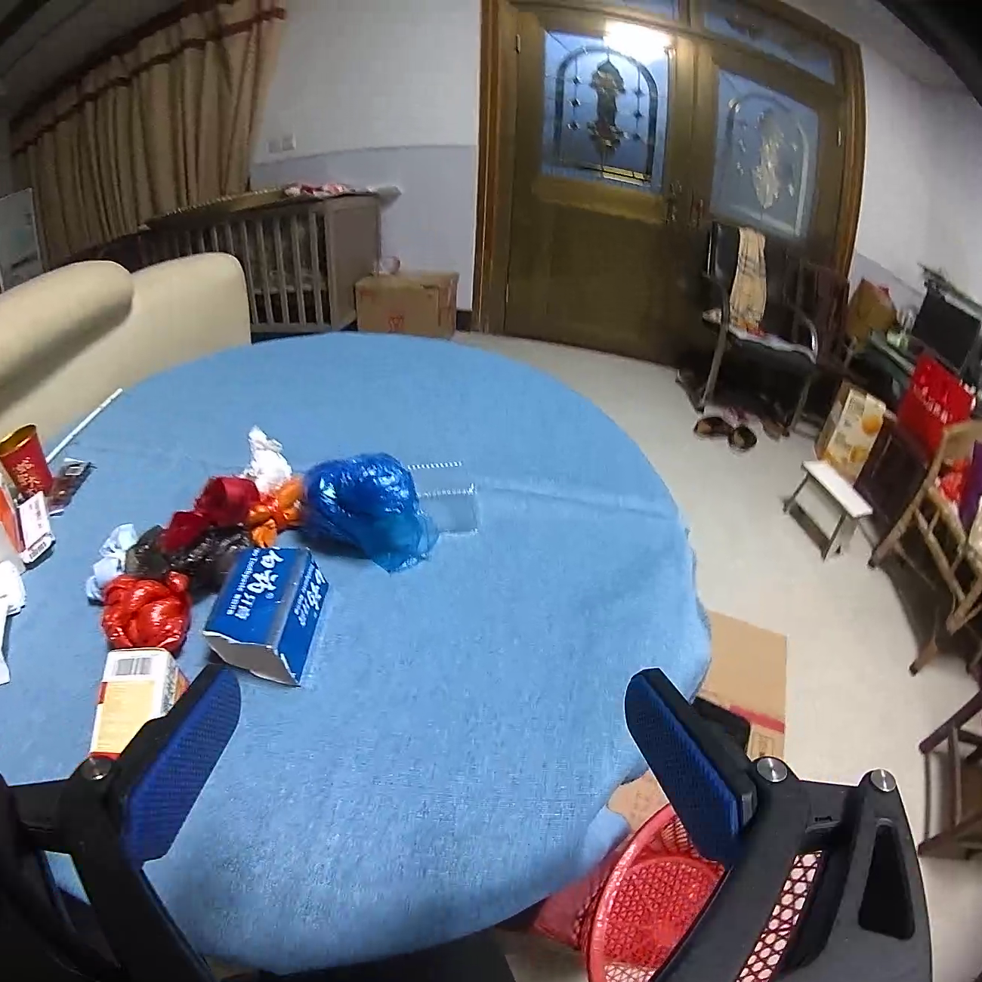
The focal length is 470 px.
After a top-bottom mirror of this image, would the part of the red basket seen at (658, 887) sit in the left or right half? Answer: right
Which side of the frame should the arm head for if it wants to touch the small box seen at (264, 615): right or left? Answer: left
